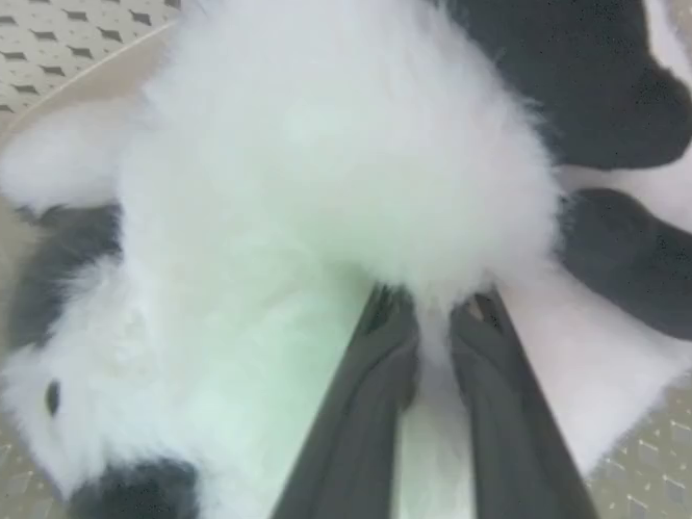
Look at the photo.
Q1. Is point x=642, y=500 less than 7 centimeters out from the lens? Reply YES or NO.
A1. NO

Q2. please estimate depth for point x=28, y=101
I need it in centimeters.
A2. Around 20.6 centimeters

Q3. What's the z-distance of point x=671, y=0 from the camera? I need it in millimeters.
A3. Around 130 millimeters

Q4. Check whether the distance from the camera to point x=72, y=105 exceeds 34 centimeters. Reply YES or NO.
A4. NO

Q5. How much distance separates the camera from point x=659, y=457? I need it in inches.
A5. Around 5.9 inches

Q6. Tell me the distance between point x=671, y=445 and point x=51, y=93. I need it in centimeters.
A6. Around 25.2 centimeters

